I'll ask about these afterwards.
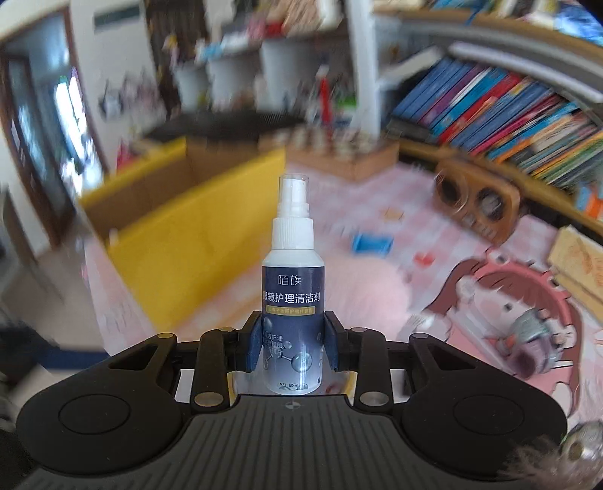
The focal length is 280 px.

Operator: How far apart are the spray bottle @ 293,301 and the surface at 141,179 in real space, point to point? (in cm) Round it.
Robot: Approx. 40 cm
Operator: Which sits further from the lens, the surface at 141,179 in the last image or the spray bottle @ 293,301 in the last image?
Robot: The surface at 141,179 in the last image
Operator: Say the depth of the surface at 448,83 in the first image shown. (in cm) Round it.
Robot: Approx. 43 cm
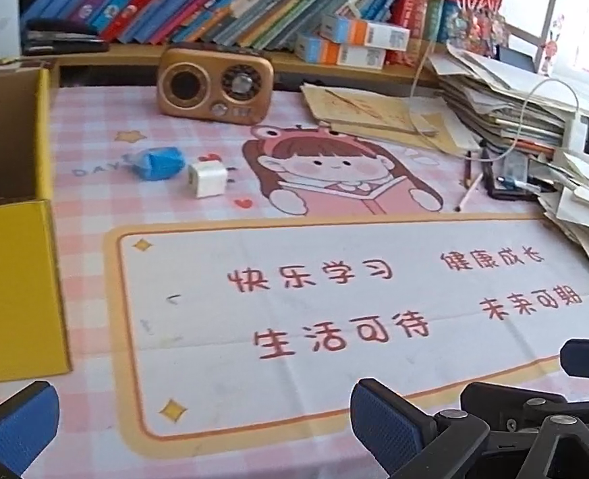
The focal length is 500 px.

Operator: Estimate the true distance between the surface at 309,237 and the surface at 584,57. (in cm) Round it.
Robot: Approx. 132 cm
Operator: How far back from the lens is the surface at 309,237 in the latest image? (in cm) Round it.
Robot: Approx. 43 cm
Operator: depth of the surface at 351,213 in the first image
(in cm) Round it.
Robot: Approx. 40 cm
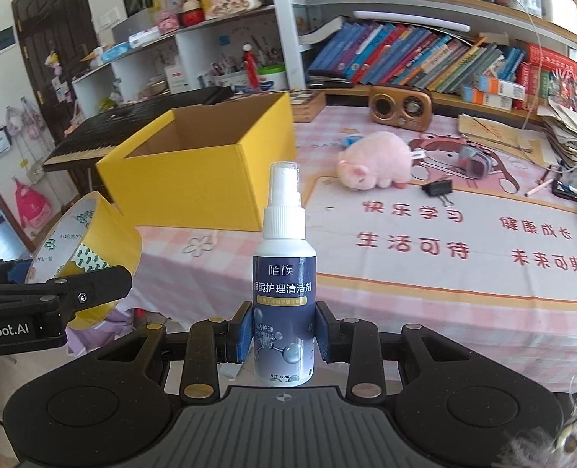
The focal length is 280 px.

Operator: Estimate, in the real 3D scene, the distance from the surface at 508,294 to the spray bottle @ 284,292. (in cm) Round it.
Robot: Approx. 26 cm
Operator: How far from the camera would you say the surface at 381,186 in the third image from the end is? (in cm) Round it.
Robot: Approx. 47 cm
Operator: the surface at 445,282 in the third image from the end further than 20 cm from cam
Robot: Yes
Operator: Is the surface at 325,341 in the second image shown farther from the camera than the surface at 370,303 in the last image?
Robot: Yes
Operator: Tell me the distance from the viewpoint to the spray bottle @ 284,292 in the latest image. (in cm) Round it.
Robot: Approx. 12 cm
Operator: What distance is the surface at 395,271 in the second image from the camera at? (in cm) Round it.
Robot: Approx. 41 cm
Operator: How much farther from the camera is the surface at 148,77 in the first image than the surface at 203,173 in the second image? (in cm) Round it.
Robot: 151 cm
